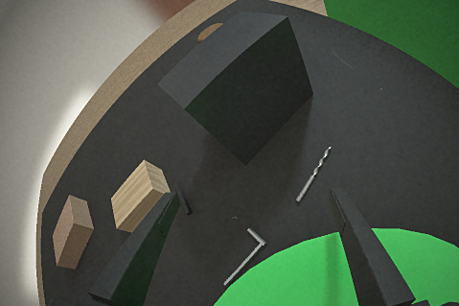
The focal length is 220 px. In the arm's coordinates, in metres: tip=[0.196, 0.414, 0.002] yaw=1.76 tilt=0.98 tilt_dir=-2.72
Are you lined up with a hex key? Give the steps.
Hex key: at (249, 257)
Spot straight below the gripper: (278, 215)
Gap right in the image ≈ -0.025 m
Gap up in the image ≈ -0.034 m
Image right, in the arm's axes = (cos(yaw), sin(yaw)) = (cos(1.76), sin(1.76)) = (-0.188, 0.982)
Image up, in the arm's axes = (-sin(yaw), cos(yaw)) = (-0.982, -0.188)
Move = gap right * image right + gap up * image up = -0.025 * (-0.188, 0.982) + (-0.034) * (-0.982, -0.188) = (0.038, -0.018) m
Goal = tip + move = (0.196, 0.414) + (0.038, -0.018) = (0.234, 0.396) m
Length of the move = sqrt(0.038^2 + (-0.018)^2) = 0.042 m
Lined up (within 0.02 m)? 0.042 >= 0.02, so no
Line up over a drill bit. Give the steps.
Drill bit: at (311, 176)
Spot straight below the gripper: (278, 215)
Gap right in the image ≈ 0.031 m
Gap up in the image ≈ 0.027 m
Image right, in the arm's axes = (cos(yaw), sin(yaw)) = (cos(1.76), sin(1.76)) = (-0.188, 0.982)
Image up, in the arm's axes = (-sin(yaw), cos(yaw)) = (-0.982, -0.188)
Move = gap right * image right + gap up * image up = 0.031 * (-0.188, 0.982) + 0.027 * (-0.982, -0.188) = (-0.032, 0.025) m
Goal = tip + move = (0.196, 0.414) + (-0.032, 0.025) = (0.164, 0.439) m
Length of the move = sqrt((-0.032)^2 + 0.025^2) = 0.041 m
Already lined up (within 0.02 m)? 0.041 >= 0.02, so no
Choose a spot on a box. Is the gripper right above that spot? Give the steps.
Box: at (72, 232)
Spot straight below the gripper: (278, 215)
Gap right in the image ≈ -0.321 m
Gap up in the image ≈ -0.023 m
Image right, in the arm's axes = (cos(yaw), sin(yaw)) = (cos(1.76), sin(1.76)) = (-0.188, 0.982)
Image up, in the arm's axes = (-sin(yaw), cos(yaw)) = (-0.982, -0.188)
Move = gap right * image right + gap up * image up = -0.321 * (-0.188, 0.982) + (-0.023) * (-0.982, -0.188) = (0.083, -0.311) m
Goal = tip + move = (0.196, 0.414) + (0.083, -0.311) = (0.279, 0.103) m
Length of the move = sqrt(0.083^2 + (-0.311)^2) = 0.322 m
Lined up (within 0.02 m)? 0.322 >= 0.02, so no
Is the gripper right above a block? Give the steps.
Block: at (242, 81)
Spot straight below the gripper: (278, 215)
Gap right in the image ≈ 0.001 m
Gap up in the image ≈ 0.077 m
Image right, in the arm's axes = (cos(yaw), sin(yaw)) = (cos(1.76), sin(1.76)) = (-0.188, 0.982)
Image up, in the arm's axes = (-sin(yaw), cos(yaw)) = (-0.982, -0.188)
Move = gap right * image right + gap up * image up = 0.001 * (-0.188, 0.982) + 0.077 * (-0.982, -0.188) = (-0.076, -0.013) m
Goal = tip + move = (0.196, 0.414) + (-0.076, -0.013) = (0.120, 0.401) m
Length of the move = sqrt((-0.076)^2 + (-0.013)^2) = 0.077 m
Lined up (within 0.02 m)? 0.077 >= 0.02, so no
